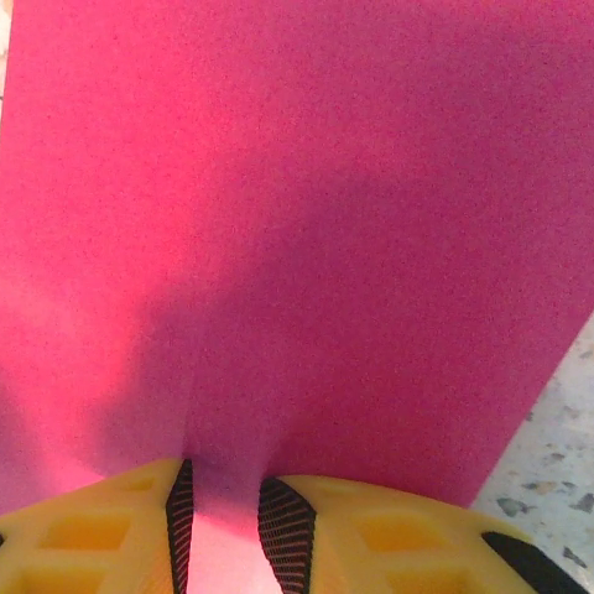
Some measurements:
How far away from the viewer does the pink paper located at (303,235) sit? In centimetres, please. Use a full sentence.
The photo places the pink paper at a depth of 7.3 cm.
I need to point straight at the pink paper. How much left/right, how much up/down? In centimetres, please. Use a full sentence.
The gripper is lined up with the pink paper once it moves 0.9 cm to the right and 4.9 cm up.
